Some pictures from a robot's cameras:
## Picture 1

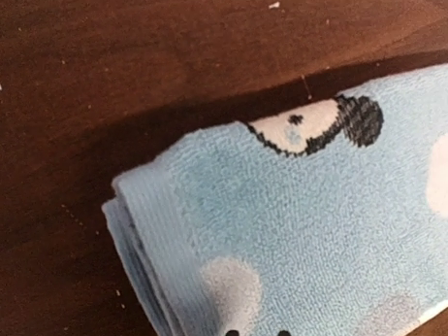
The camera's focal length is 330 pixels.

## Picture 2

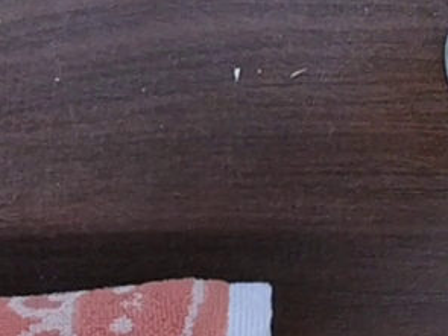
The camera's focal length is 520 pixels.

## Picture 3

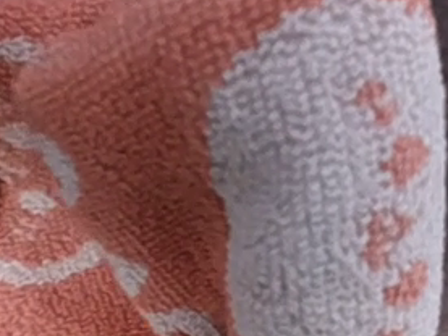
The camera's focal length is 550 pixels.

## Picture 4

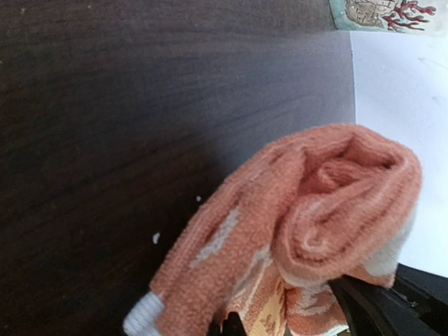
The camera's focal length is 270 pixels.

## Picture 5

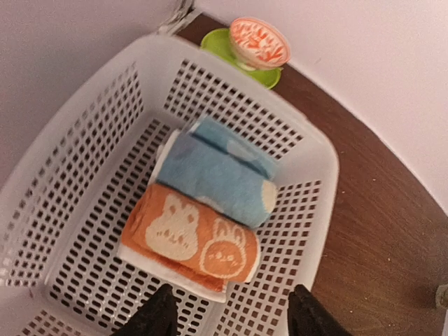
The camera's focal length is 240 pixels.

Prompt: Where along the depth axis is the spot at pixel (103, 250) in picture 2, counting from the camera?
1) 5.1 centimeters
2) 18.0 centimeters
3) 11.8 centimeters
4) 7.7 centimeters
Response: 2) 18.0 centimeters

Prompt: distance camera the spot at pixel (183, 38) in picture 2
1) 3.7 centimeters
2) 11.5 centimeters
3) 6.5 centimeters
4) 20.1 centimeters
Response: 4) 20.1 centimeters

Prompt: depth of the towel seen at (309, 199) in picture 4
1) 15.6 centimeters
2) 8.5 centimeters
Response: 2) 8.5 centimeters

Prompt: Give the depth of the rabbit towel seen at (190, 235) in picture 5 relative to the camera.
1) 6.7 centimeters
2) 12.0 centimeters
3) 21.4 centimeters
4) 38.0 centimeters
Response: 3) 21.4 centimeters

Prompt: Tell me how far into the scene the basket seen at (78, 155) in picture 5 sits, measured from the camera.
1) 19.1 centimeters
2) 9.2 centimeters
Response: 1) 19.1 centimeters

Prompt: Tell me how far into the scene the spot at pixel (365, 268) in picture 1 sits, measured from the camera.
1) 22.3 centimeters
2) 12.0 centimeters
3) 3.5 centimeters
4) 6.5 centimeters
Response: 2) 12.0 centimeters

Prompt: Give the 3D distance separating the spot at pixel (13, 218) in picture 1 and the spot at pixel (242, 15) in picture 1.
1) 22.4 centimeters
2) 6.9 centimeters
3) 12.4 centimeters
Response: 3) 12.4 centimeters

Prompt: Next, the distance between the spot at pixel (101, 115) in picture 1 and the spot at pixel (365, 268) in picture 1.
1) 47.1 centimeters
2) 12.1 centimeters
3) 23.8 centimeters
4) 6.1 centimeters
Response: 2) 12.1 centimeters

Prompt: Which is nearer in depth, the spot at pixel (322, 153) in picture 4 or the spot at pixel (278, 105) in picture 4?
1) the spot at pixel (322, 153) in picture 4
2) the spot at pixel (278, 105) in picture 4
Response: 1) the spot at pixel (322, 153) in picture 4

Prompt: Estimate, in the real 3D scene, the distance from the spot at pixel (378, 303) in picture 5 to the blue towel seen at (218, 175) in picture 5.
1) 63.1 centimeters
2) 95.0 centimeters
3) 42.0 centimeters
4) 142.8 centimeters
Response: 3) 42.0 centimeters

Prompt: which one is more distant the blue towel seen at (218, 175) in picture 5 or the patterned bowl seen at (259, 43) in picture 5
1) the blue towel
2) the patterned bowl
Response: 2) the patterned bowl

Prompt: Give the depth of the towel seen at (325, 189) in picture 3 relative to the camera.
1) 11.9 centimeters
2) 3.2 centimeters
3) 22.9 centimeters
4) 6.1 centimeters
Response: 4) 6.1 centimeters

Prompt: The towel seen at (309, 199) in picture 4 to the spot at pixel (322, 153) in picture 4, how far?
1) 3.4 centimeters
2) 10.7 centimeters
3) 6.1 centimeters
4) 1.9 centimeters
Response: 4) 1.9 centimeters

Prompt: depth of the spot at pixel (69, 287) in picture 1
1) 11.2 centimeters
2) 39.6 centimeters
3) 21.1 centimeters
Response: 1) 11.2 centimeters

